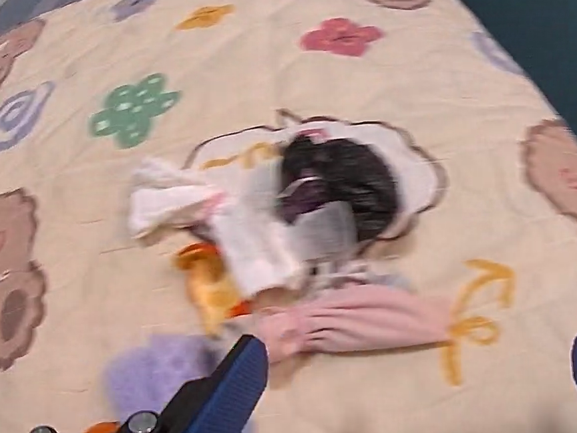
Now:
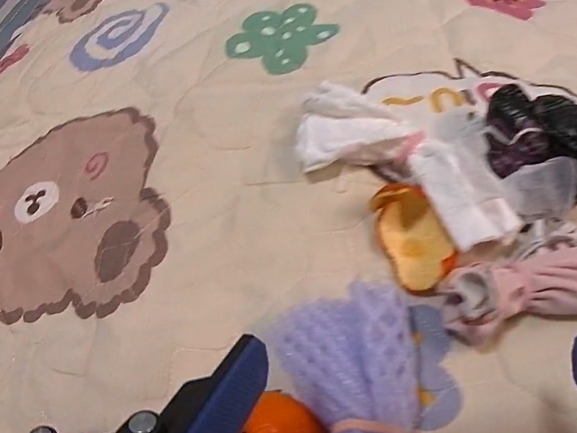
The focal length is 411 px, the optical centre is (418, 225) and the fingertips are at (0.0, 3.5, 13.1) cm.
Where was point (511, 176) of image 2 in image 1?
[297, 224]
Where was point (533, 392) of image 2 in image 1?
[320, 424]
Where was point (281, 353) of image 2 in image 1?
[109, 392]
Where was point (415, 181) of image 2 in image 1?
[217, 239]
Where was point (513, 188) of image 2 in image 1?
[298, 235]
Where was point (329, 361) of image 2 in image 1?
[133, 397]
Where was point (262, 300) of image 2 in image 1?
[109, 349]
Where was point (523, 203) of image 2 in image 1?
[308, 248]
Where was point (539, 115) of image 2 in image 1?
[319, 163]
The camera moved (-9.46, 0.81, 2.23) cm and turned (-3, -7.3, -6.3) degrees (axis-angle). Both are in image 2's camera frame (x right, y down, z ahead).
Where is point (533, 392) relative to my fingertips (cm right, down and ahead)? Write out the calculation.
Same point in image 1: (320, 424)
Lens distortion: too large to triangulate
Estimated depth ≈ 18.4 cm
Right of the camera ≈ 5.6 cm
Down from the camera ≈ 8.2 cm
Offset = (right, down, depth) - fingertips = (5.6, 8.2, 18.4) - (0.0, 3.5, 13.1) = (5.6, 4.7, 5.3) cm
If I closed now, would that point be between the fingertips? no
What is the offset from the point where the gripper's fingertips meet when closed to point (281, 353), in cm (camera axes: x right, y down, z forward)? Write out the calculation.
Same point in image 1: (109, 392)
Lens distortion: too large to triangulate
Estimated depth ≈ 16.5 cm
Right of the camera ≈ -6.0 cm
Down from the camera ≈ 5.5 cm
Offset = (right, down, depth) - fingertips = (-6.0, 5.5, 16.5) - (0.0, 3.5, 13.1) = (-6.0, 2.0, 3.4) cm
If I closed now, would that point be between the fingertips? no
